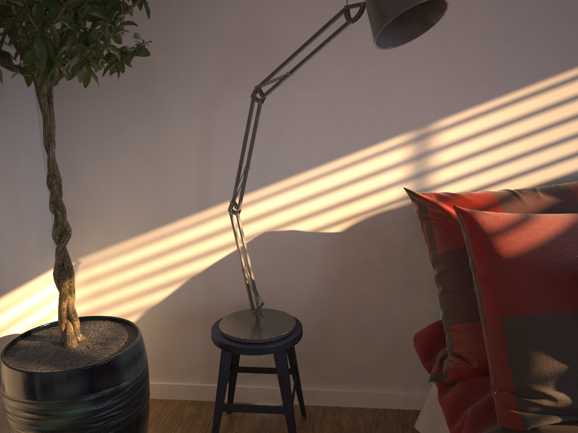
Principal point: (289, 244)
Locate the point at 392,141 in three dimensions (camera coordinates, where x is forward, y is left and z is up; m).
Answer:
(1.89, -0.39, 0.39)

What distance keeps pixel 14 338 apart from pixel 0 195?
52 centimetres

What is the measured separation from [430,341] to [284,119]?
99 cm

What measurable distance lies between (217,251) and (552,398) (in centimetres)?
131

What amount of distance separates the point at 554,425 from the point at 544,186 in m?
0.84

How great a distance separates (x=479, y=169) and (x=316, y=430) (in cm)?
121

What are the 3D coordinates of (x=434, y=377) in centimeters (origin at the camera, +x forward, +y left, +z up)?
(161, -47, -43)

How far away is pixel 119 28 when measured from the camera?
4.43 feet

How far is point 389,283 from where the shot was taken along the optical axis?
2.03 m

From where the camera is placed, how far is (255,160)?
1.95 metres

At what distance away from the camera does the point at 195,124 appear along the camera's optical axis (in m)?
1.94

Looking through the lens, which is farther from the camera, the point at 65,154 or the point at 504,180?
the point at 65,154

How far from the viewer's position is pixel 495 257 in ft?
4.48

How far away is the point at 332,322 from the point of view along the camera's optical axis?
210 cm

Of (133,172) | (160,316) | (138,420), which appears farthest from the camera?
(160,316)

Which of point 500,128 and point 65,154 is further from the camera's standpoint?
point 65,154

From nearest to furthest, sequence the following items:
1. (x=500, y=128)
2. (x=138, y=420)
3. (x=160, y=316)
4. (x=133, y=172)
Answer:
(x=138, y=420) → (x=500, y=128) → (x=133, y=172) → (x=160, y=316)

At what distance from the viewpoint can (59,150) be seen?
2.01 meters

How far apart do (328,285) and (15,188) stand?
125 centimetres

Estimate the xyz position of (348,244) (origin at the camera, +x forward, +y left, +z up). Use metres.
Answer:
(2.00, -0.24, 0.00)

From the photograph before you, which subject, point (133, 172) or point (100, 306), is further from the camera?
point (100, 306)

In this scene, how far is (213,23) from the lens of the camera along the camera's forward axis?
6.04ft

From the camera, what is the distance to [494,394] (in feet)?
4.37
